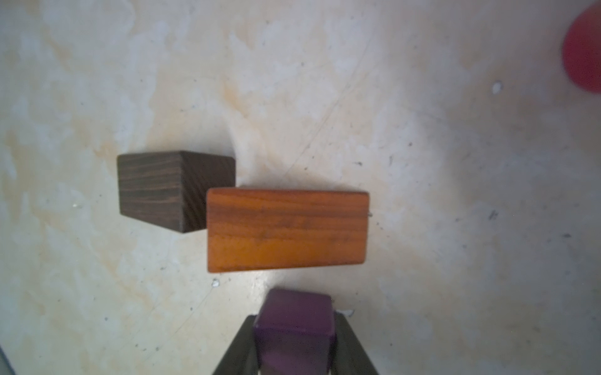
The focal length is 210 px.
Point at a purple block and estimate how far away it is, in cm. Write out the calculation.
Pixel: (295, 336)
Edges: (254, 332), (334, 332)
Size in the image = 334 − 254 = 80 px
Physical size ≈ 2.9 cm
Depth = focal length × physical size ÷ size in the image = 210 × 2.9 ÷ 80 = 7.6 cm
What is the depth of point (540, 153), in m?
0.08
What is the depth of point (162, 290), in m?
0.12
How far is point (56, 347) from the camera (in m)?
0.13
